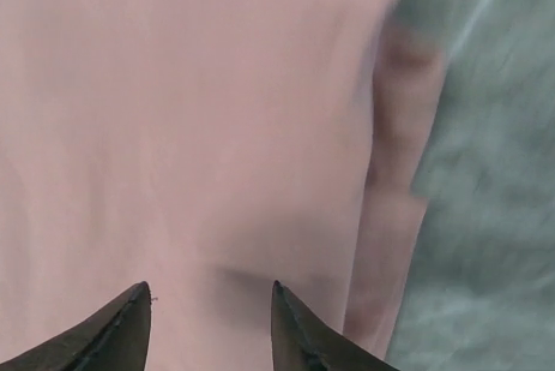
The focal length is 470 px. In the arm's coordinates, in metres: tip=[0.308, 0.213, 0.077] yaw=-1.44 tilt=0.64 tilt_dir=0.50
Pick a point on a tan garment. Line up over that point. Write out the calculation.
Tan garment: at (102, 123)
Going straight down, the gripper lands at: (232, 266)
Offset right in the picture ≈ -0.050 m
Offset up in the picture ≈ 0.052 m
Picture right, in the arm's axes = (cos(yaw), sin(yaw)) = (cos(-1.44), sin(-1.44)) = (0.130, -0.991)
Picture up, in the arm's axes = (-sin(yaw), cos(yaw)) = (0.991, 0.130)
Move = offset right × picture right + offset up × picture up = -0.050 × (0.130, -0.991) + 0.052 × (0.991, 0.130) = (0.045, 0.056) m
New position = tip + move = (0.308, 0.213) + (0.045, 0.056) = (0.353, 0.269) m
Length of the move = √(0.045² + 0.056²) = 0.072 m
Lined up to begin with (within 0.02 m)? 0.072 ≥ 0.02, so no
